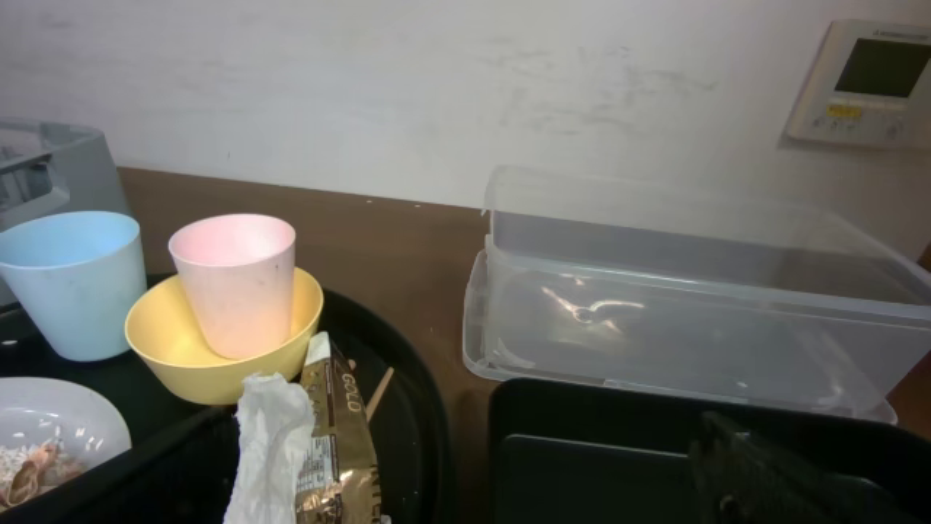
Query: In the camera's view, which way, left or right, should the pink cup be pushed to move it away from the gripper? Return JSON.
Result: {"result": "left"}
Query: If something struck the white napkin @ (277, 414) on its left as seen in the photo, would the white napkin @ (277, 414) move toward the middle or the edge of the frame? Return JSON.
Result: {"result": "the middle"}
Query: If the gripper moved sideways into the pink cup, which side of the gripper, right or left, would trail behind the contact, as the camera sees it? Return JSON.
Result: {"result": "right"}
